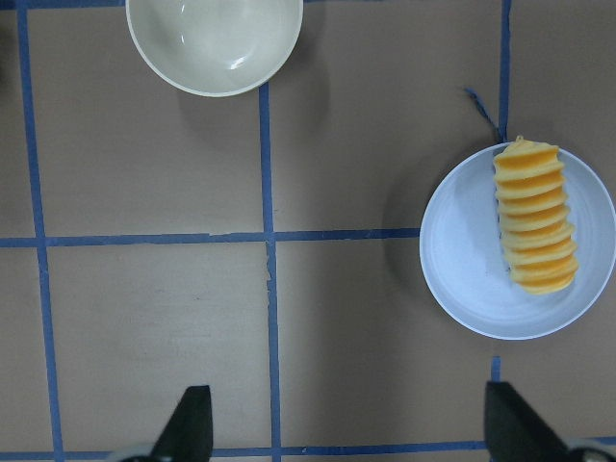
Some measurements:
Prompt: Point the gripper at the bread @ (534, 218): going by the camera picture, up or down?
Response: up

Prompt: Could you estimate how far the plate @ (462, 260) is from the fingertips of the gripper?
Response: 34.3 cm

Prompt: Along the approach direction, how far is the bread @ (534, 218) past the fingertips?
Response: 26.3 cm

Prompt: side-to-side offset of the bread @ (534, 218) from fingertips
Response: right: 19.4 cm

